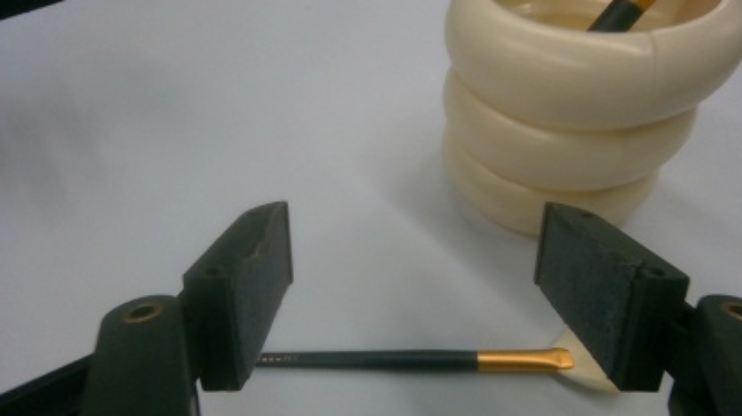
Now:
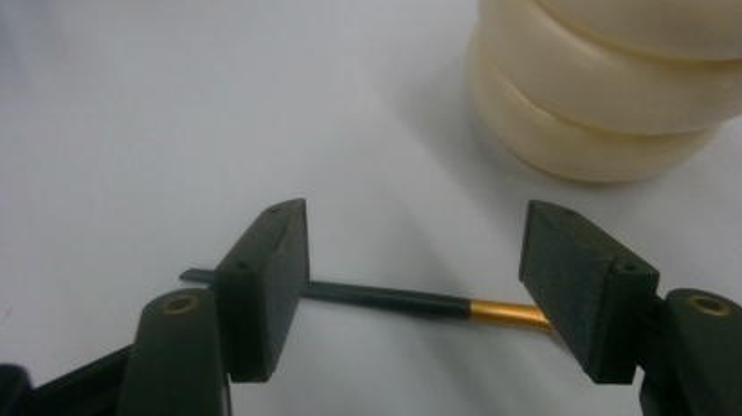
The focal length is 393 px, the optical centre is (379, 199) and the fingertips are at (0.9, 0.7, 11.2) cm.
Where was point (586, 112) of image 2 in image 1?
[545, 178]
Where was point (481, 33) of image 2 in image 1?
[451, 130]
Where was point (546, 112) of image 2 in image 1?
[515, 183]
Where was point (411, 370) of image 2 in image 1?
out of view
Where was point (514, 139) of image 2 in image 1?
[492, 209]
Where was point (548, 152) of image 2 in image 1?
[523, 215]
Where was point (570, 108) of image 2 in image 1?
[532, 177]
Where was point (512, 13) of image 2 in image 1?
[472, 113]
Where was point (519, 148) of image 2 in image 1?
[499, 216]
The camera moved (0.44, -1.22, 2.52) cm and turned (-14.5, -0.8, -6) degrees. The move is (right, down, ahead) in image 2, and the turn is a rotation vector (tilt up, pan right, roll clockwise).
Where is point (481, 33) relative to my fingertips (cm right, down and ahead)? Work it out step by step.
Match in image 1: (451, 130)
Lens distortion: small
With the camera's turn undone = (451, 130) rotated by (14.5, 0.8, 6) degrees = (476, 29)
Shift in x = 476 - 481 = -5 px, too small to triangulate
Depth by eye: about 15.7 cm
Right of the camera = (x - centre x) * depth / focal length = (481 - 379) * 15.7 / 393 = 4.1 cm
Down from the camera = (y - centre y) * depth / focal length = (33 - 199) * 15.7 / 393 = -6.6 cm
From the fingertips = (right, down, depth) - fingertips = (4.1, -6.6, 15.7) - (0.9, 0.7, 11.2) = (3.2, -7.3, 4.5) cm
Between the fingers? no
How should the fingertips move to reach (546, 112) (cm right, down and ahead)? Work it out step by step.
Match in image 1: (515, 183)
Lens distortion: small
With the camera's turn undone = (515, 183) rotated by (14.5, 0.8, 6) degrees = (533, 96)
Shift in y = 96 - 112 = -16 px
Pixels from centre = 96 - 199 = -103 px
Depth = (focal length * move down - pixels from centre * move ahead) / shift = (393 * (-1.22) - (-103) * 2.52) / (-16) = (-479.46 - (-259.56)) / (-16) = -219.9 / (-16) = 13.7 cm
Right of the camera = (x - centre x) * depth / focal length = (546 - 379) * 13.7 / 393 = 5.8 cm
Down from the camera = (y - centre y) * depth / focal length = (112 - 199) * 13.7 / 393 = -3.0 cm
From the fingertips = (right, down, depth) - fingertips = (5.8, -3.0, 13.7) - (0.9, 0.7, 11.2) = (4.9, -3.7, 2.5) cm
Between the fingers? no
